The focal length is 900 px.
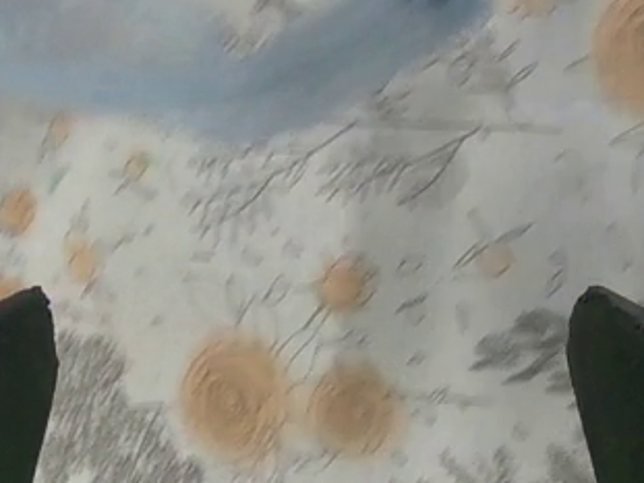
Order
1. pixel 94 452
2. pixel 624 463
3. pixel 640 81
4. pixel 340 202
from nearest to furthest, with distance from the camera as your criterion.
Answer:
pixel 624 463
pixel 640 81
pixel 340 202
pixel 94 452

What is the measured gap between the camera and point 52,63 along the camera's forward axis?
0.332 metres

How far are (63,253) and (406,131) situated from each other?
0.138 metres

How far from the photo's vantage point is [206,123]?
30.3 cm

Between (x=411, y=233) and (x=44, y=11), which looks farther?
(x=44, y=11)

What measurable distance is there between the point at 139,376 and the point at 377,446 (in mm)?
90

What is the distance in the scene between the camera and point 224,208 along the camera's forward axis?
0.298m

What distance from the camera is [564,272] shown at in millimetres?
249

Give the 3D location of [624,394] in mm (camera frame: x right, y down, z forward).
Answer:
(41, 21, 122)

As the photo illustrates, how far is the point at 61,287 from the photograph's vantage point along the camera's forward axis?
0.327 m

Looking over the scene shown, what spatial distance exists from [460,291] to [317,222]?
0.051 m

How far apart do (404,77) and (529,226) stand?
0.194 ft

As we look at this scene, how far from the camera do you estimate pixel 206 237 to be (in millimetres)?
301

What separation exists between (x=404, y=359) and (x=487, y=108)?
0.255ft

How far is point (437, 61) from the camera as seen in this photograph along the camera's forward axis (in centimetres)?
26.7

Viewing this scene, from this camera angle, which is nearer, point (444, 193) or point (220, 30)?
point (444, 193)

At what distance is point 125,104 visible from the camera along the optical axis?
0.317 meters

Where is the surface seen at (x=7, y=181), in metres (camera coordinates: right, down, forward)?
(-0.121, -0.023, 0.341)

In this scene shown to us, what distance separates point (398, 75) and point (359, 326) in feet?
0.254

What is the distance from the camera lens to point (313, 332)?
28.2 cm

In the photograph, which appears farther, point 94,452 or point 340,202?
point 94,452

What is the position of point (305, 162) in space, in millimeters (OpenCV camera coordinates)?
(-5, -25, 286)

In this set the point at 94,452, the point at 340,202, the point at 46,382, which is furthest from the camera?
the point at 94,452
